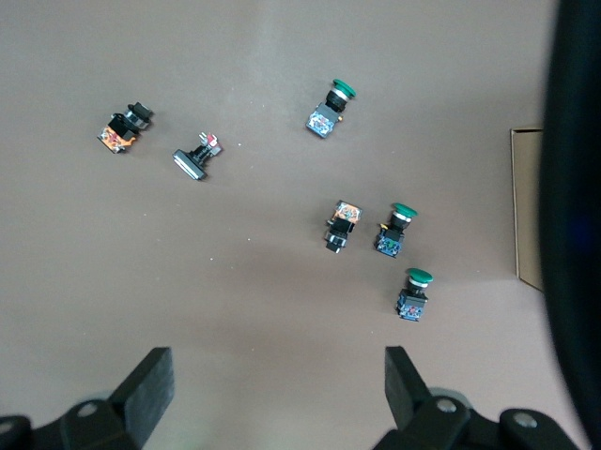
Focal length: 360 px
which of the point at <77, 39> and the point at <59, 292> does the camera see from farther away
point at <59, 292>
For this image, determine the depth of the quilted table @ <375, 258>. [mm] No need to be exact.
no quilted table visible
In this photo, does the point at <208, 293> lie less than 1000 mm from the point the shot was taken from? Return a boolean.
true
